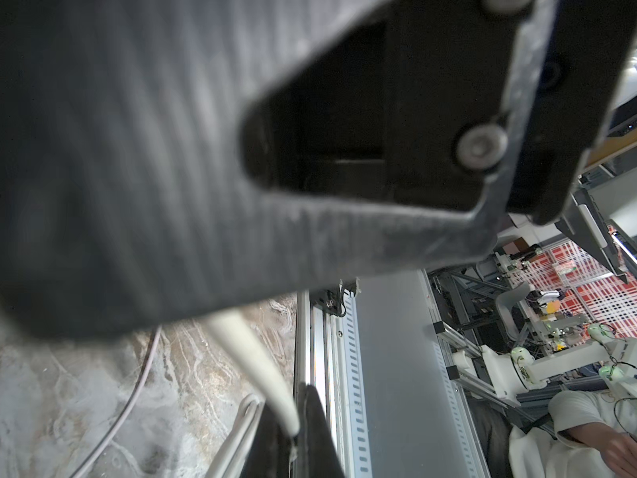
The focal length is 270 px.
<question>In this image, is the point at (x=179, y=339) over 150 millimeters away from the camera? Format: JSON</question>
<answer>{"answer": true}</answer>
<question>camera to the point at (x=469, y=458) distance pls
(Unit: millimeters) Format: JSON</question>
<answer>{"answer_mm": 601}</answer>
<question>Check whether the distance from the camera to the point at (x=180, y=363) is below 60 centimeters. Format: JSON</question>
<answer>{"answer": true}</answer>
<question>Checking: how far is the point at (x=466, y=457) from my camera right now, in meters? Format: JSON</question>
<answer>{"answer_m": 0.59}</answer>
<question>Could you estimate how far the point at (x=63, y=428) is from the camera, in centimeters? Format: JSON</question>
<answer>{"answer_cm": 17}</answer>
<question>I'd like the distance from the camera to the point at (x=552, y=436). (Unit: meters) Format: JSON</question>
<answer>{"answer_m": 0.86}</answer>
